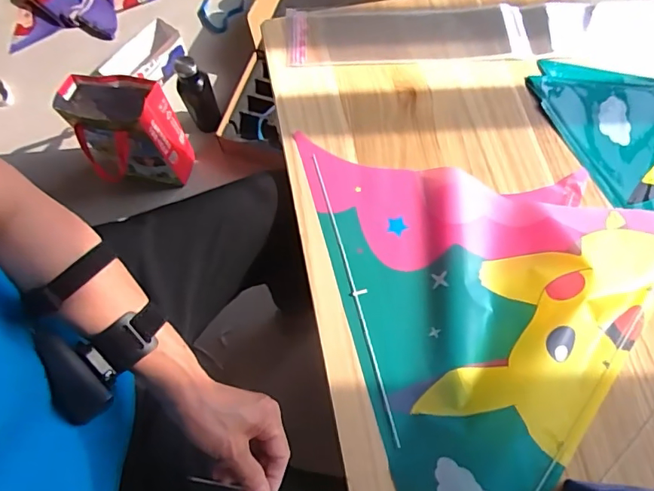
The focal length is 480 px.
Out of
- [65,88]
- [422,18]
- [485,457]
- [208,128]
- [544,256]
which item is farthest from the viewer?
[208,128]

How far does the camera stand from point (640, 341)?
20.88 inches

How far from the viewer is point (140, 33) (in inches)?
49.40

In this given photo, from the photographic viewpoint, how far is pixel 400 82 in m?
0.66

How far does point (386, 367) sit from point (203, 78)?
84.4 centimetres

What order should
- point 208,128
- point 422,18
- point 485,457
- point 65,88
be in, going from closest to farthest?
point 485,457, point 422,18, point 65,88, point 208,128

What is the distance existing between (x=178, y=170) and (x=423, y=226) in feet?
2.39

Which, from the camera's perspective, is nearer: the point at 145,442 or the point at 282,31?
the point at 145,442

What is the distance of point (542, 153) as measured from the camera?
61.6cm

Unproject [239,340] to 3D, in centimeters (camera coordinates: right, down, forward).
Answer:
(-19.1, 20.6, 105.7)

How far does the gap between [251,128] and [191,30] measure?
427 millimetres

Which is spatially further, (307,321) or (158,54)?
(158,54)

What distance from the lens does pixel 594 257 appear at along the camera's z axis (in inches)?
20.93

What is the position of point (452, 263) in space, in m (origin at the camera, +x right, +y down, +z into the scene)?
(0.142, 0.020, 0.550)

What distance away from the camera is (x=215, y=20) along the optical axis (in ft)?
4.53

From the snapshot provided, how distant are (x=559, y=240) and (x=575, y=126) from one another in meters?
0.18

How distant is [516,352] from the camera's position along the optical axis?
0.51 meters

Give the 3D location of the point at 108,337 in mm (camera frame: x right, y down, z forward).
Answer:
(-168, 71, 374)

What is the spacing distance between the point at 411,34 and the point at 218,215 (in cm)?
37.4

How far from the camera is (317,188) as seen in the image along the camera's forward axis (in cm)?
61.6

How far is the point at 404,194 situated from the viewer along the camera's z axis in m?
0.60

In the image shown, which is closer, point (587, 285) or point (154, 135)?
point (587, 285)

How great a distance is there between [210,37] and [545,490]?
1.36 metres
